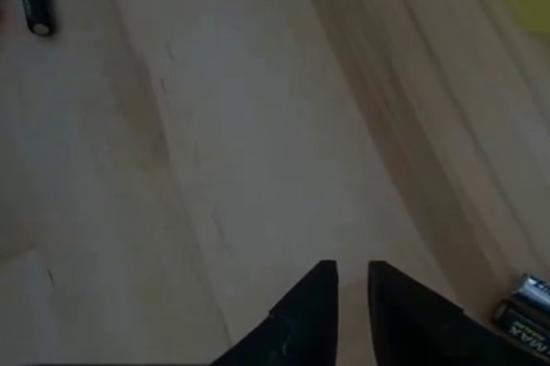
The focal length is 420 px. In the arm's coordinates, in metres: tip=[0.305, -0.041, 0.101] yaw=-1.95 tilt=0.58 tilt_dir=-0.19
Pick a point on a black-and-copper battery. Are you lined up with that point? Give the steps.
Black-and-copper battery: pixel (539, 337)
Spot straight below the gripper: (356, 288)
Offset right in the image ~ 0.084 m
Offset up in the image ~ -0.022 m
Image right, in the arm's axes = (cos(yaw), sin(yaw)) = (cos(-1.95), sin(-1.95)) = (-0.370, -0.929)
Image up, in the arm's axes = (-sin(yaw), cos(yaw)) = (0.929, -0.370)
Move = offset right * image right + offset up * image up = 0.084 * (-0.370, -0.929) + (-0.022) * (0.929, -0.370) = (-0.052, -0.070) m
Goal = tip + move = (0.305, -0.041) + (-0.052, -0.070) = (0.253, -0.111) m
Distance to move = sqrt((-0.052)**2 + (-0.070)**2) = 0.087 m
Lined up (within 0.02 m)? 0.087 >= 0.02, so no
